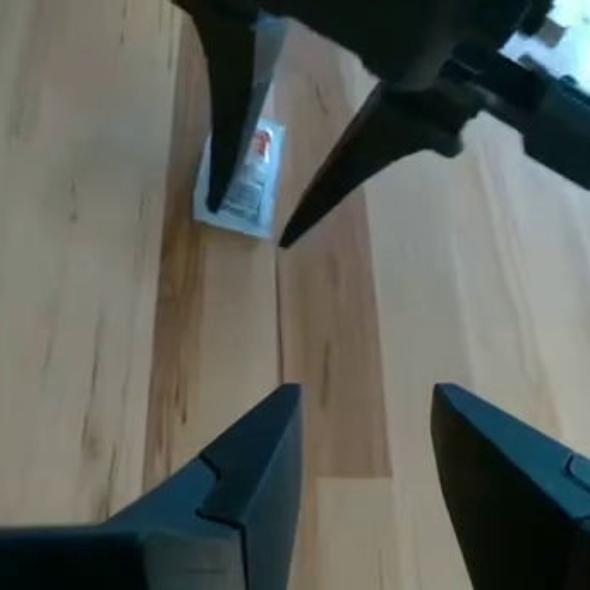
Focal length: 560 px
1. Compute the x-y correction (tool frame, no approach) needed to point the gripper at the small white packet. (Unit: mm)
To aim the arm at the small white packet, jog it 41 millimeters to the left and 13 millimeters up.
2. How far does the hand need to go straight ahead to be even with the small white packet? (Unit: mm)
For the fingertips to be even with the small white packet, the arm must advance 127 millimeters.
